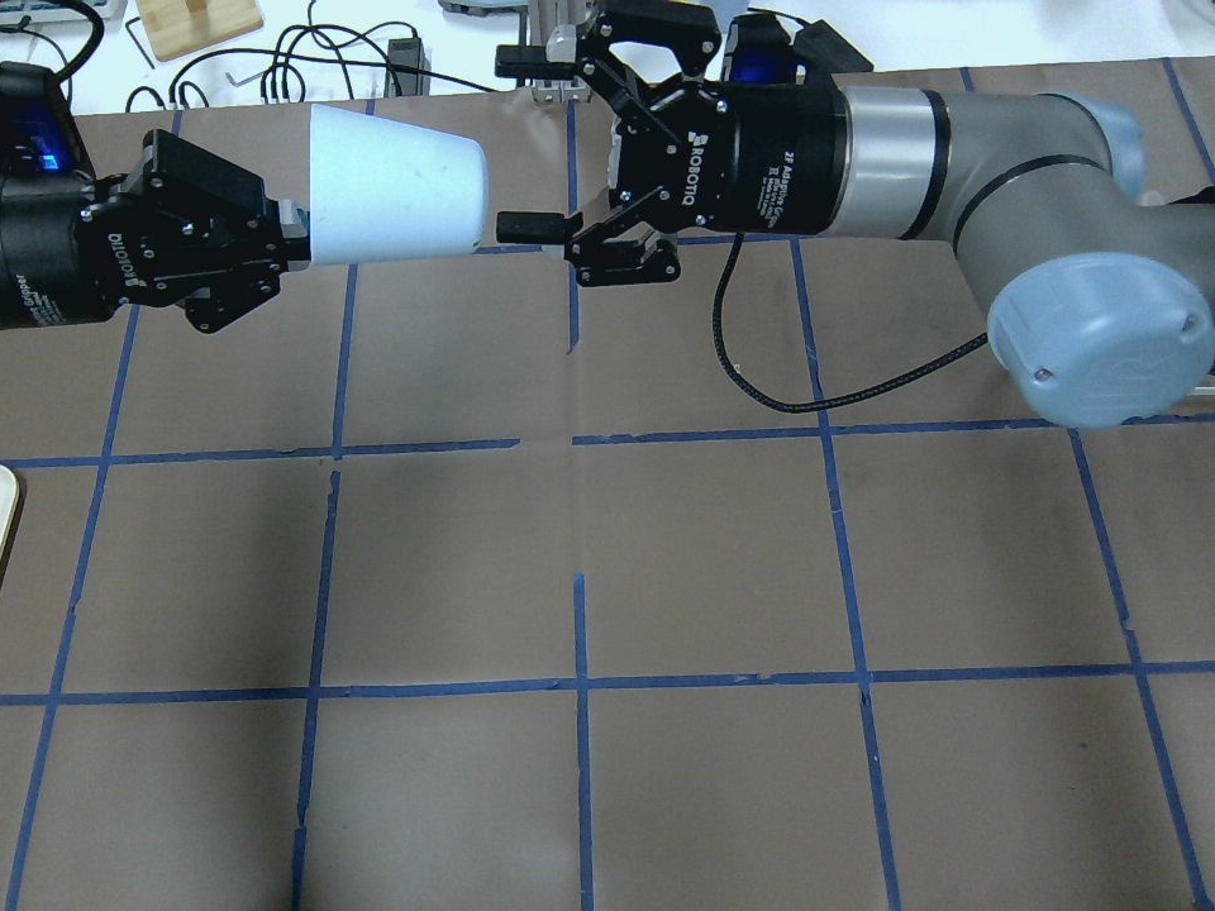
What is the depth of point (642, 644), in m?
0.80
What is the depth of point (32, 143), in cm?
46.0
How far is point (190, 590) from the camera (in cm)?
83.7
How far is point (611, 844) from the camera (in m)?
0.72
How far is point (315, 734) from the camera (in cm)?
77.8
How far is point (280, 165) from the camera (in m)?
0.41
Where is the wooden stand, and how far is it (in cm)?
(172, 28), 126.0 cm
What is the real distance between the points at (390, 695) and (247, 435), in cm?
31.1
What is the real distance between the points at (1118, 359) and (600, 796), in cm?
53.7
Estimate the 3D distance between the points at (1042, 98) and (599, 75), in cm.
22.7
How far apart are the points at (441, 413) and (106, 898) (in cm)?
51.3
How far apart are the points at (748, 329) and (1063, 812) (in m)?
0.52
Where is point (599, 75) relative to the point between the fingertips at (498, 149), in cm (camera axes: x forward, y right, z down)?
-4.1, 5.1, -2.1
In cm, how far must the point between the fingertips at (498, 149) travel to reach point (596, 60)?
7.3
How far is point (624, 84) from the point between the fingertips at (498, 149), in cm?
7.6
